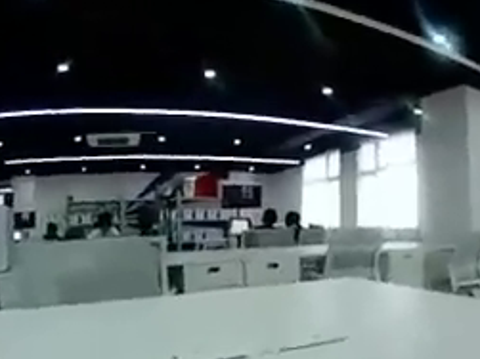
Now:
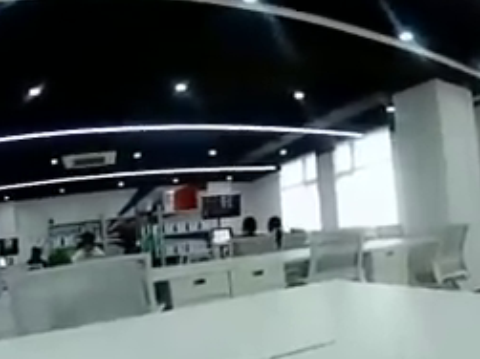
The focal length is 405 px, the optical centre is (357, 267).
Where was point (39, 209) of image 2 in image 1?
[59, 185]
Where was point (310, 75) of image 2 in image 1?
[339, 71]
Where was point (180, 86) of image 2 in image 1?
[209, 73]
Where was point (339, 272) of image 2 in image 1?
[355, 270]
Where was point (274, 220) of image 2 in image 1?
[293, 215]
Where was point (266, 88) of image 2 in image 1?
[295, 82]
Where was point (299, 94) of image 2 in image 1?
[327, 90]
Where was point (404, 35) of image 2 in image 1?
[435, 37]
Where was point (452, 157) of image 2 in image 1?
[476, 164]
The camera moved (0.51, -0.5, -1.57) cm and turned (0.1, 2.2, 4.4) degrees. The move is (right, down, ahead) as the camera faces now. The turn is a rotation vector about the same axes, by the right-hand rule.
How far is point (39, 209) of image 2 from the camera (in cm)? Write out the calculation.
Match in image 1: (59, 185)
Lens distortion: too large to triangulate
Depth ~ 555.1 cm
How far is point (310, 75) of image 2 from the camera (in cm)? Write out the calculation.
Match in image 1: (339, 71)
Lens distortion: too large to triangulate
Depth ~ 472.3 cm
